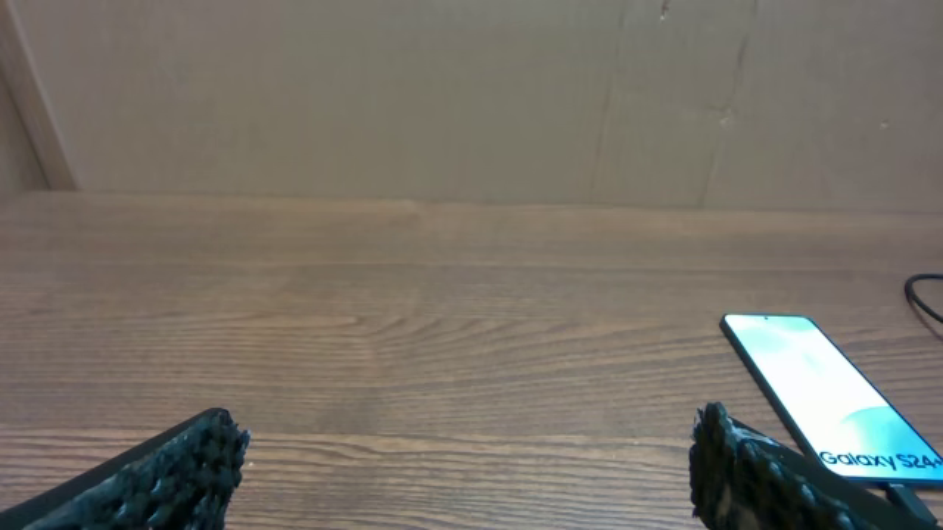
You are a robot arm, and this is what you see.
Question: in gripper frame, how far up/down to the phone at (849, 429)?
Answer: Move the gripper 6.1 inches down.

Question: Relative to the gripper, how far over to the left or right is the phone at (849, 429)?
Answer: Should be 9.5 inches right.

